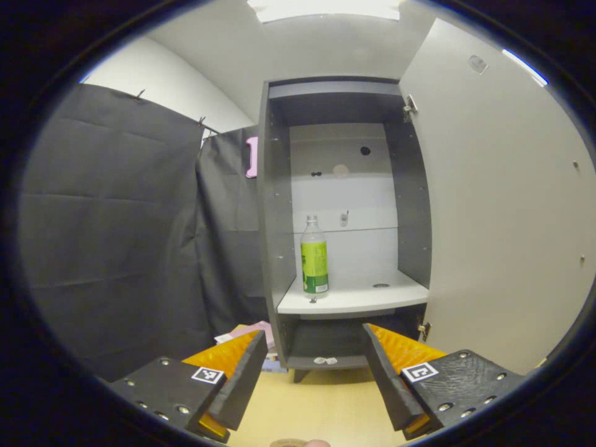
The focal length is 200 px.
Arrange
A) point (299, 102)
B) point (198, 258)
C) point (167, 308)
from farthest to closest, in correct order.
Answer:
point (198, 258) > point (167, 308) > point (299, 102)

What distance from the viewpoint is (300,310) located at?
416 millimetres

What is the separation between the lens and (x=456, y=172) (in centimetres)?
26.1

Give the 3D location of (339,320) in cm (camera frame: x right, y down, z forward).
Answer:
(15.8, 42.1, 66.7)

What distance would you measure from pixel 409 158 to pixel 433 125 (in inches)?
7.37

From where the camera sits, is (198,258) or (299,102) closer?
(299,102)

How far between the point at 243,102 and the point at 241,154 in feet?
5.91

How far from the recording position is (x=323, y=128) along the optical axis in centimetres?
70.4

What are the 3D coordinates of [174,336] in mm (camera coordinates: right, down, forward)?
(-702, 710, 771)

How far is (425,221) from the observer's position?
0.42m

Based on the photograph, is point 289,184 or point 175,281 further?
point 175,281

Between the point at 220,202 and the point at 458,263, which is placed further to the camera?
the point at 220,202

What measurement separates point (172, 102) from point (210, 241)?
146.3 centimetres

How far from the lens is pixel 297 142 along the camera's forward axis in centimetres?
71.6

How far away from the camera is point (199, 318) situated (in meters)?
0.96

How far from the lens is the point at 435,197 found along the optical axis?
0.36m

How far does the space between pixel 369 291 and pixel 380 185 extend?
0.42 meters

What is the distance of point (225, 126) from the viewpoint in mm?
1977

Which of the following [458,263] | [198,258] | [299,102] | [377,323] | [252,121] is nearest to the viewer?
[458,263]

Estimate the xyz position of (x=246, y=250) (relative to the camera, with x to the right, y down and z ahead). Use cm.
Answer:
(-28.8, 16.9, 106.5)

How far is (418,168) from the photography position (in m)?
0.43

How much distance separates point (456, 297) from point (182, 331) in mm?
1239

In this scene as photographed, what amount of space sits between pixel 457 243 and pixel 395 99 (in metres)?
0.47
